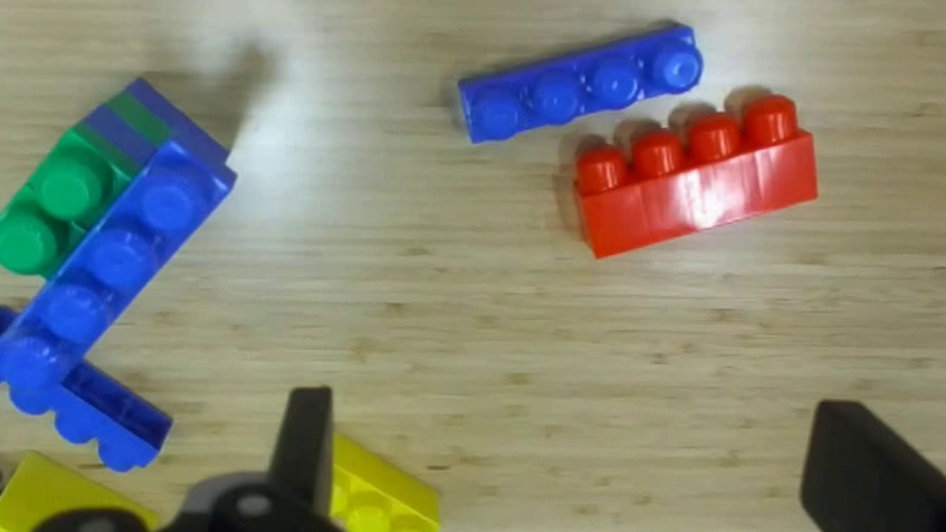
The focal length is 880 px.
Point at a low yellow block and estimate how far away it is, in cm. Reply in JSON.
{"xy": [49, 490], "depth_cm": 54.1}
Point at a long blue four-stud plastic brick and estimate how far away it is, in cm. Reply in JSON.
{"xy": [97, 409], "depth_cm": 51.9}
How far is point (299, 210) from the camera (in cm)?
51.0
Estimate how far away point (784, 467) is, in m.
0.601
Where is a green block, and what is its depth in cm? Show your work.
Pixel: (86, 173)
Opposite edges: (5, 268), (108, 144)
Span in pixels = sqrt((108 - 5)^2 + (268 - 144)^2) = 161 px
Physical span: about 6.5 cm
Distance from the camera = focal length * physical span / span in pixels = 880 * 6.5 / 161 = 35.5 cm
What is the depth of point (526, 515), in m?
0.608
